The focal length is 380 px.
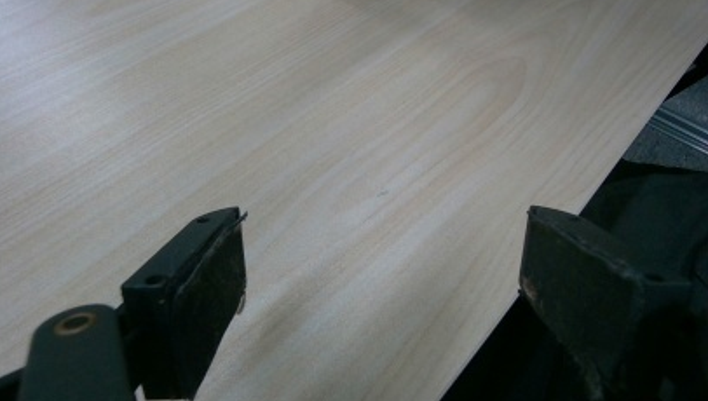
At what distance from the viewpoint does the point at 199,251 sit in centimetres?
7.7

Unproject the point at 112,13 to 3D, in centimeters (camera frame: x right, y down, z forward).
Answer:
(-12.9, -10.0, 20.1)

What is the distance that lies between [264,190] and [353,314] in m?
0.058

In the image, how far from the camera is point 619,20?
0.702ft

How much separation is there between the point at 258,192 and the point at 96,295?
0.062 meters

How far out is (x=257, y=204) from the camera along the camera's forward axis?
0.463 ft

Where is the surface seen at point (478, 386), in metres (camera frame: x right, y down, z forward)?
(0.039, 0.059, 0.119)

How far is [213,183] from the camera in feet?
0.476

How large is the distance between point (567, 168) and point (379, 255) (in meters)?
0.089

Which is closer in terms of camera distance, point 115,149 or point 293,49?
point 115,149

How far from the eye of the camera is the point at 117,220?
13.6 centimetres

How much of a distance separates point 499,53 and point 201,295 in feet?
0.606

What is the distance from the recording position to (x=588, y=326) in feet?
0.235

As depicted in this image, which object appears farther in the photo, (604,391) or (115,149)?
(115,149)

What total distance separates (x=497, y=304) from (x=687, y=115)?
1079 mm

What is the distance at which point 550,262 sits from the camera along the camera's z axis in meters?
0.083

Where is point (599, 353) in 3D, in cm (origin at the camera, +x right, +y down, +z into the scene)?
(4.5, 2.8, 6.8)

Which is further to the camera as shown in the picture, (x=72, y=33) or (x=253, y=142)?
(x=72, y=33)

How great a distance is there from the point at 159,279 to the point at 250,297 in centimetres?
5.8

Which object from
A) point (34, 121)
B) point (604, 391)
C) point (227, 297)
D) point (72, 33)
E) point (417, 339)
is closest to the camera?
point (604, 391)

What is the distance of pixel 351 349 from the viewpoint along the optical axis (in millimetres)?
115

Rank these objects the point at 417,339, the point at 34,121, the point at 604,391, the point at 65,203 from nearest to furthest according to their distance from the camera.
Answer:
the point at 604,391 < the point at 417,339 < the point at 65,203 < the point at 34,121

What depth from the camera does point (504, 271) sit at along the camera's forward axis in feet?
0.430
